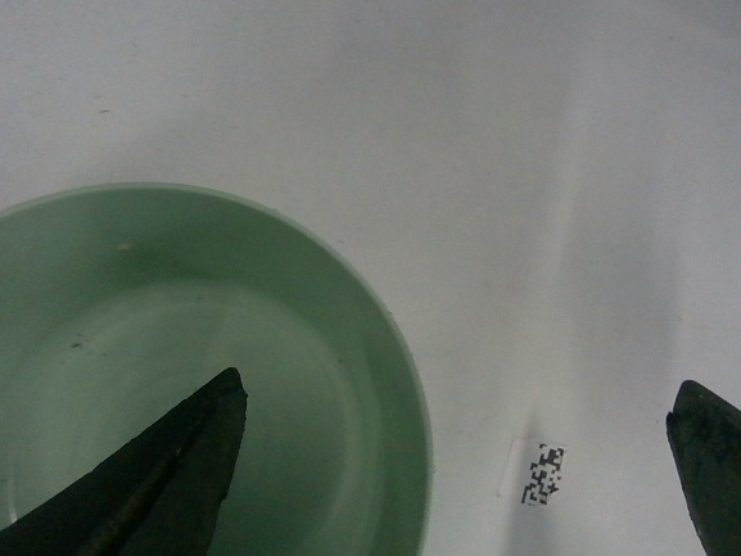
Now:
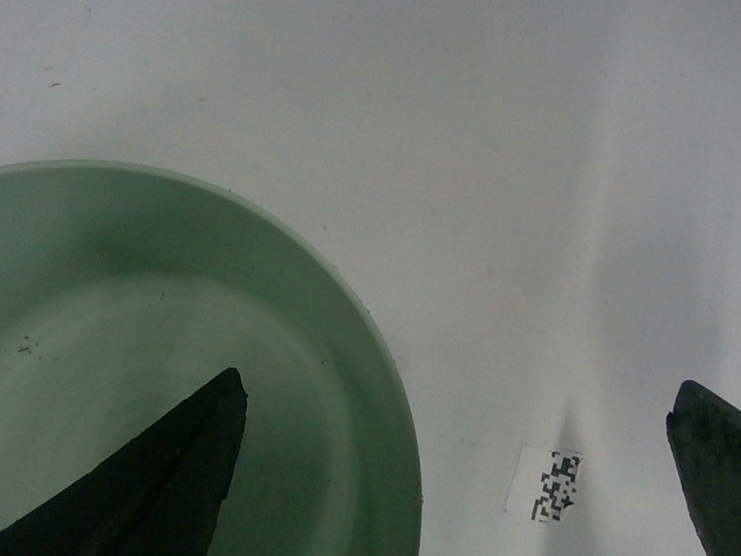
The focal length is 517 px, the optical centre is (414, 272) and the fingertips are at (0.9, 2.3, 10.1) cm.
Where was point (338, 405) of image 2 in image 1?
[353, 399]
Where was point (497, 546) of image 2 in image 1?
[492, 526]
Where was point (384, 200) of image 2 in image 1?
[393, 215]
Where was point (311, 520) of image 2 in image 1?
[328, 502]
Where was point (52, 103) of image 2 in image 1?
[101, 129]
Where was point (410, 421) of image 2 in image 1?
[425, 413]
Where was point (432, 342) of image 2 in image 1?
[434, 343]
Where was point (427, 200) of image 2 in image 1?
[429, 214]
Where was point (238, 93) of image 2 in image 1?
[265, 120]
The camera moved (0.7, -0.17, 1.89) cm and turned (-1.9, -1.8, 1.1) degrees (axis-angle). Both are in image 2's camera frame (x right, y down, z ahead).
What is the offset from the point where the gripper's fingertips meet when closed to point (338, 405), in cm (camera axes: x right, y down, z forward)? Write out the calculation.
In image 1: (353, 399)
Lens distortion: small
Corrected for the turn = (353, 399) rotated by (1.9, 1.8, -1.1) degrees = (372, 382)
Parallax in x = 372 - 338 = 34 px
Pixels from centre = 372 - 414 = -42 px
Depth = (focal length · move right - pixels from centre · move ahead) / parallax = (517 · 0.7 - (-42) · 1.89) / 34 = (361.9 - (-79.38)) / 34 = 441.28 / 34 = 13.0 cm
Right of the camera = (x - centre x) · depth / focal length = (338 - 414) · 13.0 / 517 = -1.9 cm
Down from the camera = (y - centre y) · depth / focal length = (405 - 272) · 13.0 / 517 = 3.3 cm
From the fingertips = (right, down, depth) - fingertips = (-1.9, 3.3, 13.0) - (0.9, 2.3, 10.1) = (-2.8, 1.0, 2.9) cm
Would closing now pinch that exact spot? no
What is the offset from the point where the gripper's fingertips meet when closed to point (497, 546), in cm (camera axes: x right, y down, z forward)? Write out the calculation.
In image 1: (492, 526)
Lens distortion: small
Corrected for the turn = (492, 526) rotated by (1.9, 1.8, -1.1) degrees = (512, 505)
Parallax in y = 505 - 546 = -41 px
Pixels from centre = 505 - 272 = 233 px
Depth = (focal length · move down - pixels from centre · move ahead) / parallax = (517 · (-0.17) - 233 · 1.89) / (-41) = (-87.89 - 440.37) / (-41) = -528.26 / (-41) = 12.9 cm
Right of the camera = (x - centre x) · depth / focal length = (497 - 414) · 12.9 / 517 = 2.1 cm
Down from the camera = (y - centre y) · depth / focal length = (546 - 272) · 12.9 / 517 = 6.8 cm
From the fingertips = (right, down, depth) - fingertips = (2.1, 6.8, 12.9) - (0.9, 2.3, 10.1) = (1.2, 4.5, 2.8) cm
Would closing now pinch that exact spot? no
